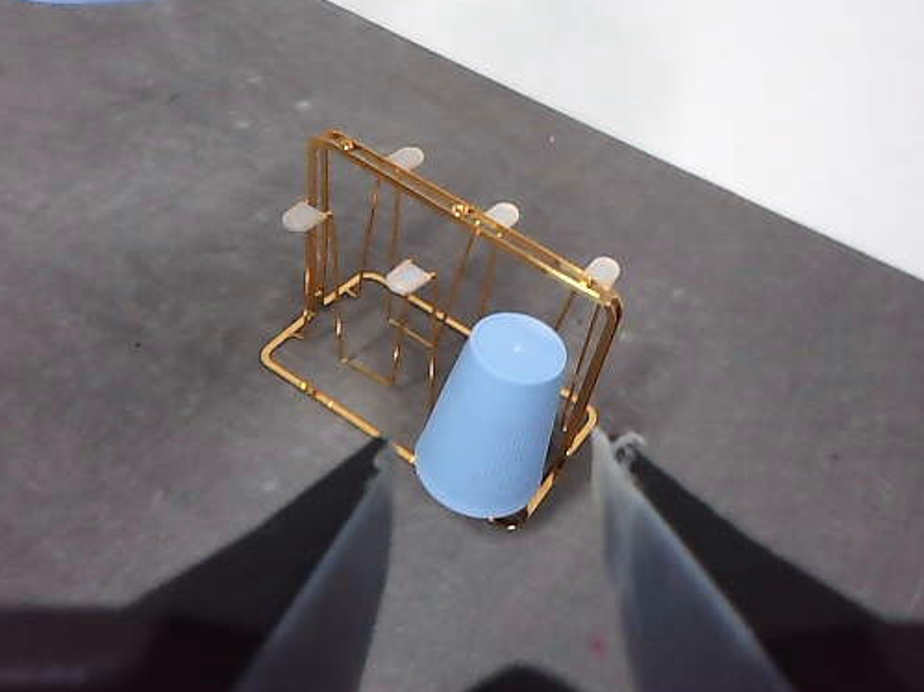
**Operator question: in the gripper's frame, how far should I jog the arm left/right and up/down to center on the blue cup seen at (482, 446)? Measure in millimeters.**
Left 15 millimeters, down 178 millimeters.

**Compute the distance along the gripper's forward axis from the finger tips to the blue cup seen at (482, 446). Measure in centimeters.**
Approximately 29.3 centimeters.

